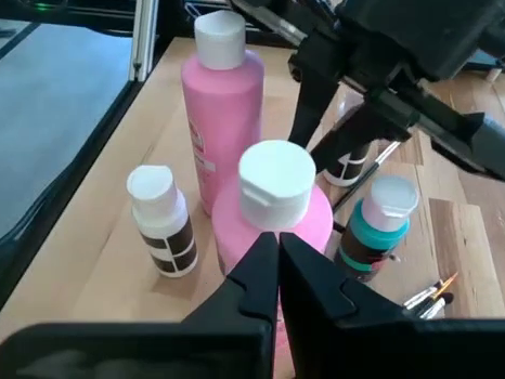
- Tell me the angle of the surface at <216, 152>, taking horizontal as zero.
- 90°
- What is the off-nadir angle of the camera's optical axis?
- 38°
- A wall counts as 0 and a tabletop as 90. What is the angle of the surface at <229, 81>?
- 54°
